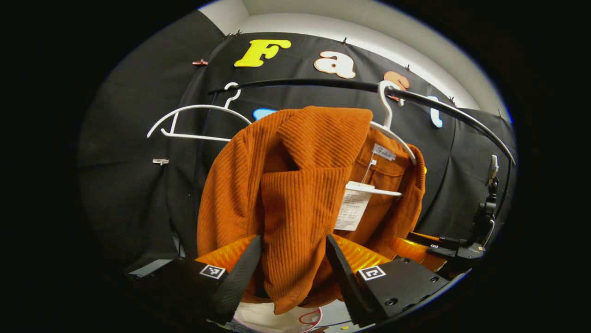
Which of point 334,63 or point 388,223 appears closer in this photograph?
point 388,223

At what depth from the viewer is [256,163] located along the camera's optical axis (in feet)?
0.435

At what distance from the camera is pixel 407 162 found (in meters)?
0.190

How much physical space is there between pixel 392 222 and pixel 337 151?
7.02 inches

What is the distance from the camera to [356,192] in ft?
0.574

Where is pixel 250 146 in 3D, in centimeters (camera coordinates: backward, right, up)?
(-13.0, -4.2, 2.3)

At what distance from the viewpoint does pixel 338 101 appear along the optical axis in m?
0.645

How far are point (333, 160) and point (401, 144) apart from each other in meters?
0.133

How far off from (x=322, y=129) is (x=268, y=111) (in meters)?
0.604

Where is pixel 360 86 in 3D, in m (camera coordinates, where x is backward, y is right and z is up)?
(-0.171, 0.096, 0.138)

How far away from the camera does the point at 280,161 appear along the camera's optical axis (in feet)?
0.434

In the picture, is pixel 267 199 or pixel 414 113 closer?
pixel 267 199

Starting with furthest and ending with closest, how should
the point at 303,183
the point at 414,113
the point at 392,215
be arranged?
the point at 414,113
the point at 392,215
the point at 303,183

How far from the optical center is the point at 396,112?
2.014 feet

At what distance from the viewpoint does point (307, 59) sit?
0.638 m

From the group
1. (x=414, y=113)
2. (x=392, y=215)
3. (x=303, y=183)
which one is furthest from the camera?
(x=414, y=113)

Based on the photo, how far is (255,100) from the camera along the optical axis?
0.650 m

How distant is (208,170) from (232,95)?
0.477 metres

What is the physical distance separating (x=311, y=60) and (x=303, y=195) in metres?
0.911

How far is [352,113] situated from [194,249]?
1.215 metres

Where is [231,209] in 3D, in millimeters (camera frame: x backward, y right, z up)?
(-127, -62, -44)

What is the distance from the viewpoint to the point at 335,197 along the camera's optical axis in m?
0.122

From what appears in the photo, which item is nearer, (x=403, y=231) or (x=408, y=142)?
(x=403, y=231)
